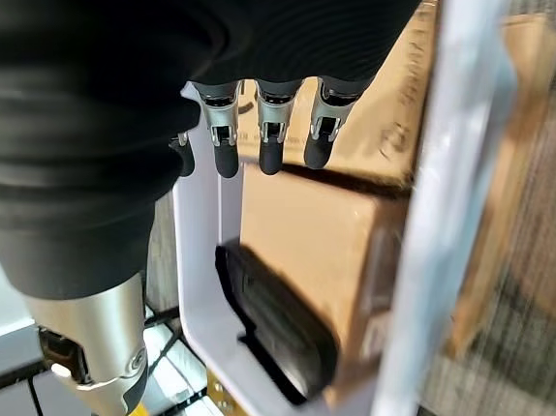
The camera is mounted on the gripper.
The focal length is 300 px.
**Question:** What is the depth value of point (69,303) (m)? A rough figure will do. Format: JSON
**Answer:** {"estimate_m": 0.06}

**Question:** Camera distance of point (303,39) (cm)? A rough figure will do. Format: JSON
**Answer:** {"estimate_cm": 7}

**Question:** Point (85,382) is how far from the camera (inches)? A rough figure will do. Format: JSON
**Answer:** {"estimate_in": 3}

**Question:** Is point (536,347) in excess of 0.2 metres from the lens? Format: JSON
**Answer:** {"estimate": true}

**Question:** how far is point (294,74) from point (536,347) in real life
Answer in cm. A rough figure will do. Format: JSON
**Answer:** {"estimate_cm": 61}

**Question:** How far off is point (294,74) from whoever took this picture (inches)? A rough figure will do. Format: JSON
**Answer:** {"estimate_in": 3}

